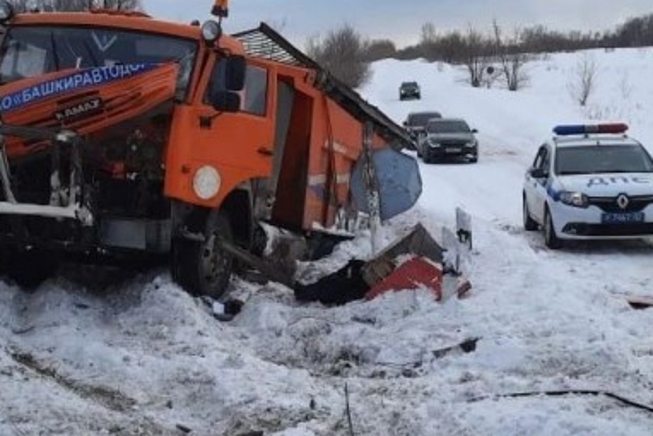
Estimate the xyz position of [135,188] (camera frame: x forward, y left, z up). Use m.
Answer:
(8.69, 1.67, 0.26)

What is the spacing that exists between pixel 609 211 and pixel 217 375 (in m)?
8.43

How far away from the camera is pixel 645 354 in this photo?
7.35 metres

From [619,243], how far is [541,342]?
8.03 meters

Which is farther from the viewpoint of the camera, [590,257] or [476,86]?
[476,86]

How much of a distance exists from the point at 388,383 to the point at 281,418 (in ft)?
3.52

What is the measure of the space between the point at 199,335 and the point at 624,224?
7.84 meters

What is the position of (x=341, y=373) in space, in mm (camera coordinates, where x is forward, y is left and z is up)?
(7110, -103, -1109)

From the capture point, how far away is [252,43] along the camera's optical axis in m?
11.3

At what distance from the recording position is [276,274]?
9.94 metres

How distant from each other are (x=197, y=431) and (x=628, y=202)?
9383mm

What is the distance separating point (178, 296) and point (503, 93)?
5554 centimetres

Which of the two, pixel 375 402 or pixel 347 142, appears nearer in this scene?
pixel 375 402

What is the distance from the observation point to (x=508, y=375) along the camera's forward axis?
21.9ft

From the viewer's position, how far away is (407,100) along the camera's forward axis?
222ft

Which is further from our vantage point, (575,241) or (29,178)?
(575,241)

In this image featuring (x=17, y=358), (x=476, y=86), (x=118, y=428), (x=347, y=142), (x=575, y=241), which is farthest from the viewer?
(x=476, y=86)

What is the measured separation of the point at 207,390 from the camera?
645cm

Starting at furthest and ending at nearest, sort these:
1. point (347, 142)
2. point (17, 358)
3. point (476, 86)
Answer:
point (476, 86) → point (347, 142) → point (17, 358)

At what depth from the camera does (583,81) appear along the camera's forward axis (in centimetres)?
6022

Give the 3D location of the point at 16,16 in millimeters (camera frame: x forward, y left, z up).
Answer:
(9288, 2928, 1903)

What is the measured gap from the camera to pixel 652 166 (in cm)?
1468

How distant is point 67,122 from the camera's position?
8.34 meters
